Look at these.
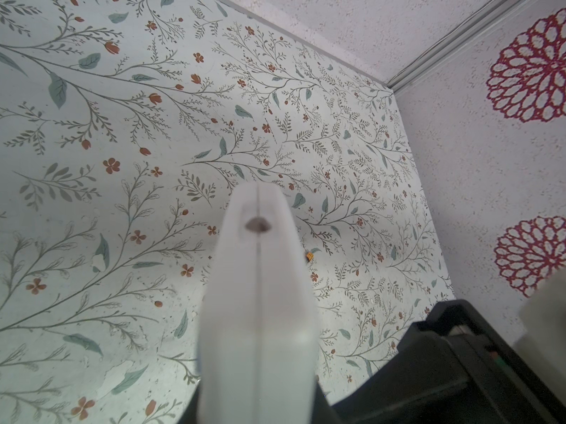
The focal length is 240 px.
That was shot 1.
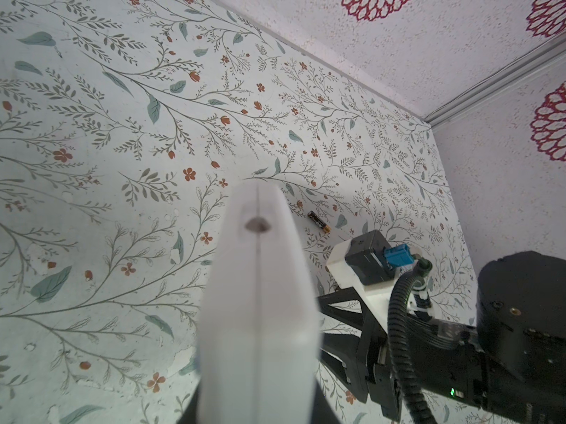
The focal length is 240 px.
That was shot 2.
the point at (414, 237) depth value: 54 cm
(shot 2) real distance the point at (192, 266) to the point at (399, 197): 47 cm
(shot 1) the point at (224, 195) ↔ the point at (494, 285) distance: 67 cm
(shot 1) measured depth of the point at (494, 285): 61 cm
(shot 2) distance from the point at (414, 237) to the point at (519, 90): 48 cm
